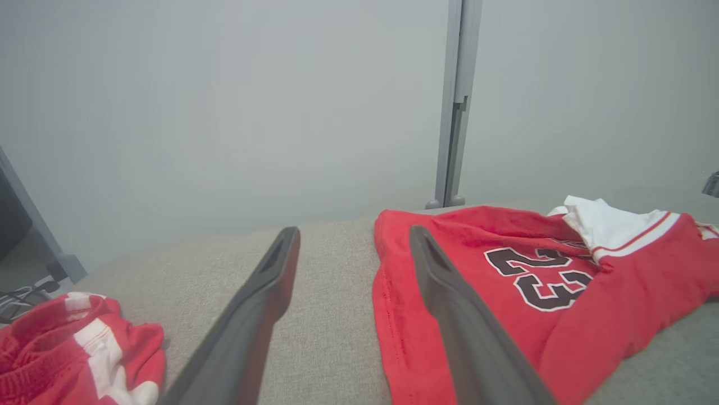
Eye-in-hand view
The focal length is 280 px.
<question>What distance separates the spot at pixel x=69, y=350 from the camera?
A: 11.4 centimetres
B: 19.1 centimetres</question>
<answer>B: 19.1 centimetres</answer>
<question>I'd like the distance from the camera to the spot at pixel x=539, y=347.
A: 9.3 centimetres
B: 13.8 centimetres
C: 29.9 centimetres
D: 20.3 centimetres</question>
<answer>D: 20.3 centimetres</answer>
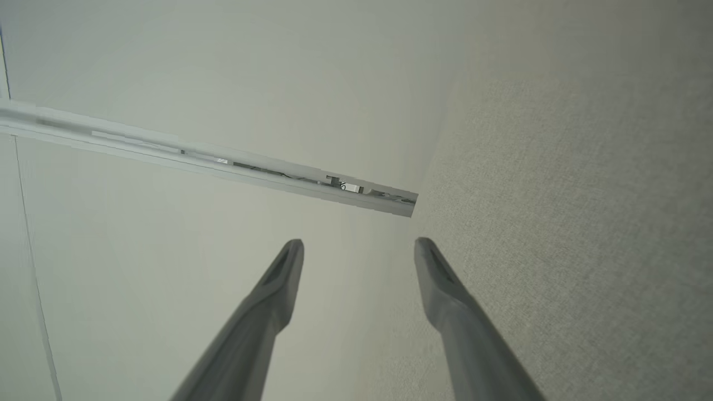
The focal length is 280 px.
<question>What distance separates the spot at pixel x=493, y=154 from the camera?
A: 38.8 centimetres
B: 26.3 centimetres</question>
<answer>B: 26.3 centimetres</answer>
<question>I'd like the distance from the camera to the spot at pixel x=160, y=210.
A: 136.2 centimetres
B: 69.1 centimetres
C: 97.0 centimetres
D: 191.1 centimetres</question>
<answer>B: 69.1 centimetres</answer>
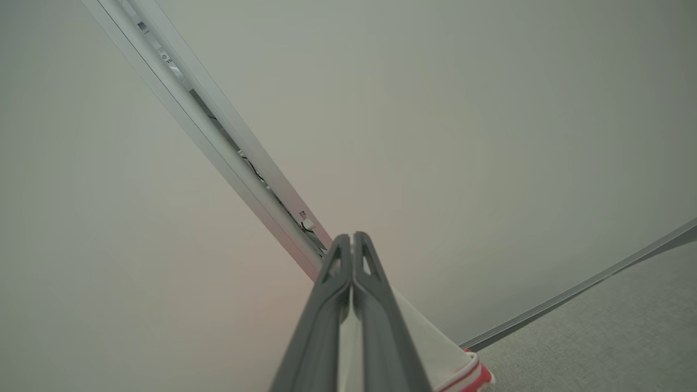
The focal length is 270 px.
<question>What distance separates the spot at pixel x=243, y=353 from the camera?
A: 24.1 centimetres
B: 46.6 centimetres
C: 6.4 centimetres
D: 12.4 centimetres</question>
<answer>B: 46.6 centimetres</answer>
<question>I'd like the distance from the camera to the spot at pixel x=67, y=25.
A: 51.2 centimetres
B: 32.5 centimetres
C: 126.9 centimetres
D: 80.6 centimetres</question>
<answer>B: 32.5 centimetres</answer>
